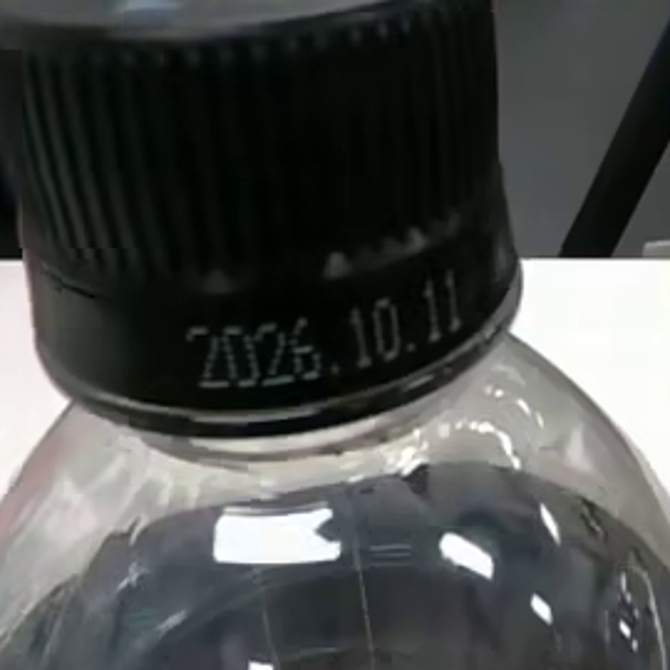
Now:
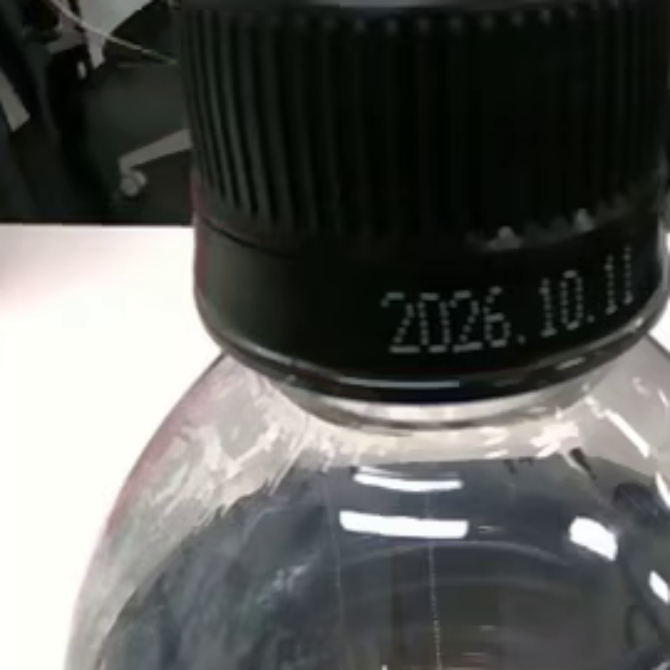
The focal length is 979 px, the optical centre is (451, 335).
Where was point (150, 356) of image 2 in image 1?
out of view
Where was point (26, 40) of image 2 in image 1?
out of view
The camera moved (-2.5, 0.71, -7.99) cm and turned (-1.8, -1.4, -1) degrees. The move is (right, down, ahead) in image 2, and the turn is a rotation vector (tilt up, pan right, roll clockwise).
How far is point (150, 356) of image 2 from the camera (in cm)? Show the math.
Match in image 1: out of view, so can't triangulate
Depth by eye: about 42.1 cm
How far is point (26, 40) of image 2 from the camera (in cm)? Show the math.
Match in image 1: out of view, so can't triangulate
Depth by eye: about 94.5 cm
